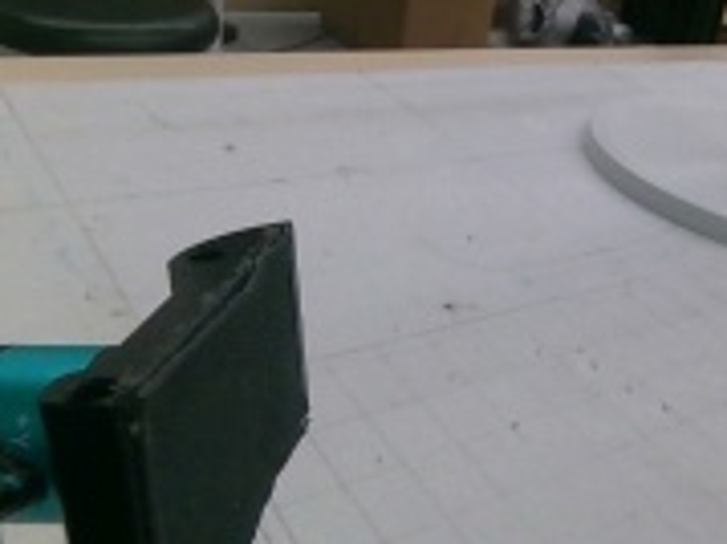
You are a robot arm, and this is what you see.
What is the depth value of pixel x=582, y=18? [metres] Roughly is fine. Digits only.
2.50
Check whether the distance from the camera to pixel x=688, y=54 is below 0.5 metres.
No
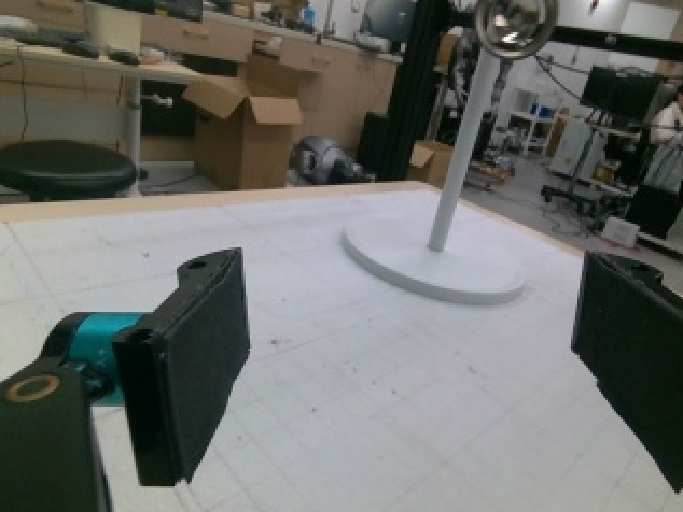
What is the depth value of pixel x=100, y=332? [metres] Roughly is fine. Digits only.
0.08
Check whether the distance from the camera to pixel x=541, y=125 is below 1.9 metres.
No
